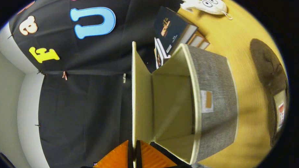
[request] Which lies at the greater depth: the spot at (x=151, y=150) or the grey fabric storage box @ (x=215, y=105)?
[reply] the grey fabric storage box @ (x=215, y=105)
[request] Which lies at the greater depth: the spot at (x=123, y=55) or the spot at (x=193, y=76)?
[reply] the spot at (x=123, y=55)
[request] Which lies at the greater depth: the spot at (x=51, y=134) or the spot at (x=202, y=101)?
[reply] the spot at (x=51, y=134)
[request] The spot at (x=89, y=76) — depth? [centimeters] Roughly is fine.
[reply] 114 cm
